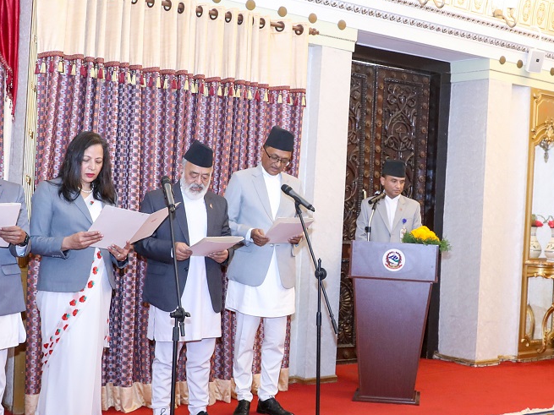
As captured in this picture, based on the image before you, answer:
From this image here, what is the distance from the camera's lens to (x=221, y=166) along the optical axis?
6242 mm

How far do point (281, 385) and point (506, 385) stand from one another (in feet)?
6.40

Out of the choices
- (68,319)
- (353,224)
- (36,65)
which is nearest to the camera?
(68,319)

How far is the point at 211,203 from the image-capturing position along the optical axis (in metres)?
5.26

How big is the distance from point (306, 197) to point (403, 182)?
0.79 meters

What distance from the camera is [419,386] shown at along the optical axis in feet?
22.6

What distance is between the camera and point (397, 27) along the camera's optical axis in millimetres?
7360

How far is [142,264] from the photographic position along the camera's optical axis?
5.89 meters

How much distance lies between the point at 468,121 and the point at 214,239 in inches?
164

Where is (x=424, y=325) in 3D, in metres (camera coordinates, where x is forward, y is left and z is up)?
(6.22, -1.06, -0.86)

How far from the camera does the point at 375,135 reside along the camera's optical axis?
311 inches

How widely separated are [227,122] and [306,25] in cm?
106

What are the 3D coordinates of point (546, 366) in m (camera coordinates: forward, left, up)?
(8.16, -2.57, -1.51)

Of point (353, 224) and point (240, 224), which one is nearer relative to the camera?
point (240, 224)

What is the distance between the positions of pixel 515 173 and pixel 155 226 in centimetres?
485

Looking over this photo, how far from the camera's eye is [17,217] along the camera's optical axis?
415 centimetres

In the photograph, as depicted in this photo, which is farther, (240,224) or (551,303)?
(551,303)

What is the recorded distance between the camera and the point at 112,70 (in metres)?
5.75

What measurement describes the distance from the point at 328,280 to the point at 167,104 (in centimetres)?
202

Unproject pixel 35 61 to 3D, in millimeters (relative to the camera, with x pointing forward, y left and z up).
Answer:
(5495, 1511, 917)

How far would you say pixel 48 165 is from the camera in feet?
18.0

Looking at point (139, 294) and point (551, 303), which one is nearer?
point (139, 294)

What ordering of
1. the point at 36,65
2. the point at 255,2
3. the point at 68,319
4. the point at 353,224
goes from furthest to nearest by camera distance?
the point at 353,224 > the point at 255,2 > the point at 36,65 > the point at 68,319
